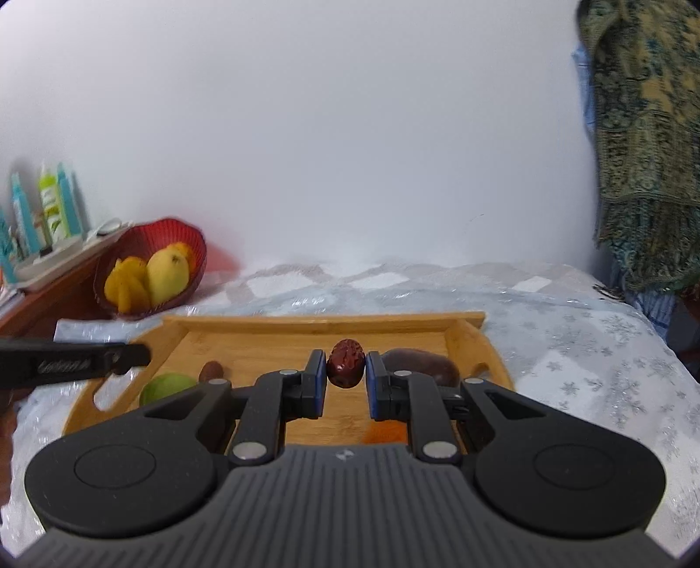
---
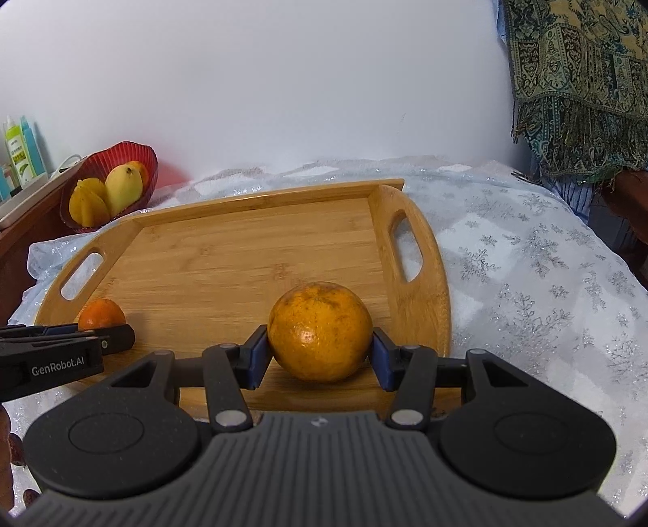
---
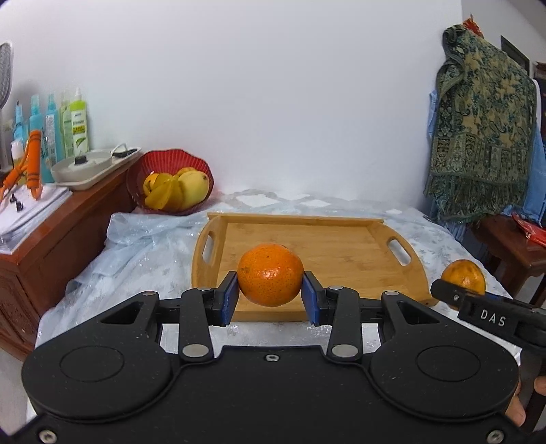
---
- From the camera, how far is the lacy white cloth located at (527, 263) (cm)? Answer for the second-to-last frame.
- Roughly 22.5 centimeters
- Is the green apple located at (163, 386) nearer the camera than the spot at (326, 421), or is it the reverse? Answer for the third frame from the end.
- The green apple located at (163, 386)
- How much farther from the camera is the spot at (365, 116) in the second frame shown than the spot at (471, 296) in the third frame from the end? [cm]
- 11.8 centimeters
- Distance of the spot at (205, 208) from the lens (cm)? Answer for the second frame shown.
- Roughly 34.7 centimeters
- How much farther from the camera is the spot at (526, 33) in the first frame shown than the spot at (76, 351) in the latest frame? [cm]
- 31.7 centimeters
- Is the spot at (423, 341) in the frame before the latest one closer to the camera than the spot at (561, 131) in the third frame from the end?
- Yes
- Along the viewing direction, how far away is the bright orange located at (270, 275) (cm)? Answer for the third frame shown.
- Roughly 13.0 centimeters
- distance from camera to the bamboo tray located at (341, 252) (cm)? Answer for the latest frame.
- Roughly 44.6 centimeters
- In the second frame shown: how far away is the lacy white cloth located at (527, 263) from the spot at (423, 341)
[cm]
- Roughly 15.3 centimeters
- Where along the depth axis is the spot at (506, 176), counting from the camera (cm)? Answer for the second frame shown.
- Roughly 40.2 centimeters
